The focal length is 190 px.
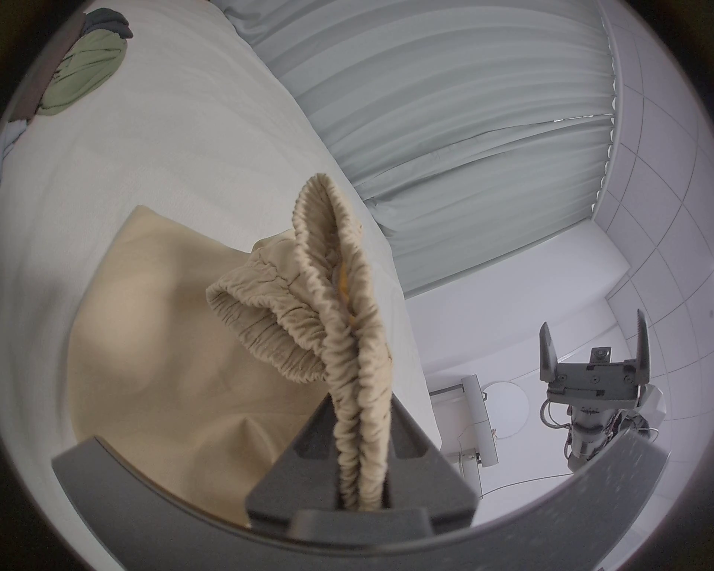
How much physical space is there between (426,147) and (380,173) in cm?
32.7

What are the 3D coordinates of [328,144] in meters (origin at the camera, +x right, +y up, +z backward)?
(-0.159, 0.790, -0.918)

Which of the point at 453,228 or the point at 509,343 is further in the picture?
the point at 509,343

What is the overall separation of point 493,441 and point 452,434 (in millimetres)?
561

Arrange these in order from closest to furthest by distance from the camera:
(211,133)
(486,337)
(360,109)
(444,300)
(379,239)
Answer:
(211,133) < (360,109) < (379,239) < (486,337) < (444,300)

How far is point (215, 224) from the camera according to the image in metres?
0.178

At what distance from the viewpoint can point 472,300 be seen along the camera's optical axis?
1.813 meters

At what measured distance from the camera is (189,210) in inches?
5.93

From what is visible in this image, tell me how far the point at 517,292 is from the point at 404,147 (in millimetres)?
1739

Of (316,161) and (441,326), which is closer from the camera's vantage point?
(316,161)

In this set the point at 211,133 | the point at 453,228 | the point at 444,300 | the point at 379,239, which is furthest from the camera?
the point at 444,300

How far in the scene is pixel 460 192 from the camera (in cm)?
118.4

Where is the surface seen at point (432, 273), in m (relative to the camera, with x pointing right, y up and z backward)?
(0.767, 0.126, -1.878)

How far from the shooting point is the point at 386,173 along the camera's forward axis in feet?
3.541

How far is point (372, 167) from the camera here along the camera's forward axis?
1085 millimetres

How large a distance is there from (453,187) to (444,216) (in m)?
0.235

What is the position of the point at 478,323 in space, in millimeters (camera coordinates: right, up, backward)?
(1221, -379, -1722)

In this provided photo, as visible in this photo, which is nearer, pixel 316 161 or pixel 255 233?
pixel 255 233

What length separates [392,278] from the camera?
3.585ft

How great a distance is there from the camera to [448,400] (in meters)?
1.959

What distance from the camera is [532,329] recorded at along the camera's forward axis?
155.4 centimetres

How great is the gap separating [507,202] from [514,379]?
1.945 m

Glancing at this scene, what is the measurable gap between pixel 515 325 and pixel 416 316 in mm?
1033
